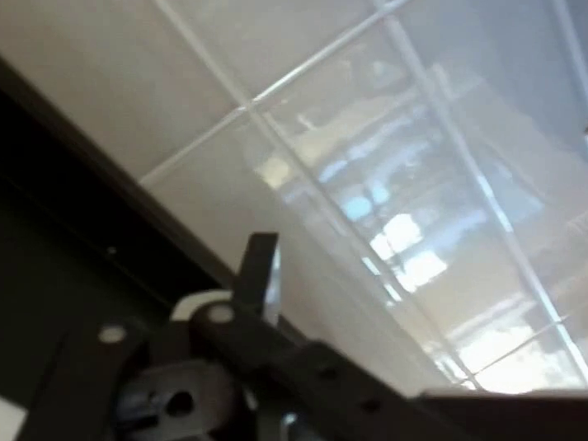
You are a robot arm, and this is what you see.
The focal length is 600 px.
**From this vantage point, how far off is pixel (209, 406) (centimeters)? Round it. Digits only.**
12

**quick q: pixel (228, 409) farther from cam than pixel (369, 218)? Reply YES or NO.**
NO.

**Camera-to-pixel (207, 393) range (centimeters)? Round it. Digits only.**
12

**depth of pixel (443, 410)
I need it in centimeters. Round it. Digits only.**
9

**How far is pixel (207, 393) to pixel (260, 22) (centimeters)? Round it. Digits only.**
28

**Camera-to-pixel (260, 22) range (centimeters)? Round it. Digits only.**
36

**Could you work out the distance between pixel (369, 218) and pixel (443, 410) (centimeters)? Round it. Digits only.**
38

